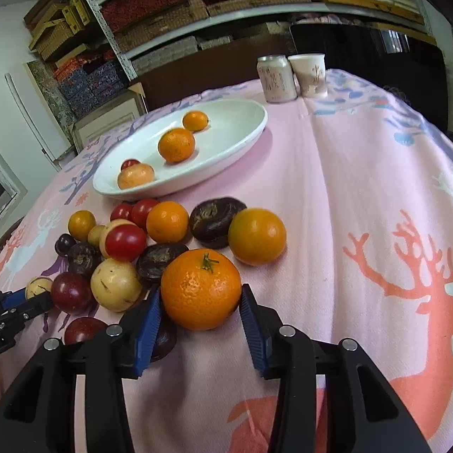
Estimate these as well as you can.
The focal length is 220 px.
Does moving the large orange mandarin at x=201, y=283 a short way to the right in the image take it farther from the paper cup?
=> No.
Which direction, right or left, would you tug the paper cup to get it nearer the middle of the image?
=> Left.
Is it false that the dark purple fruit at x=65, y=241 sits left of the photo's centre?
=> No.
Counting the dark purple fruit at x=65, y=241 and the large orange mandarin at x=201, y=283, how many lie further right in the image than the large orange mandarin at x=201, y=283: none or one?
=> None.
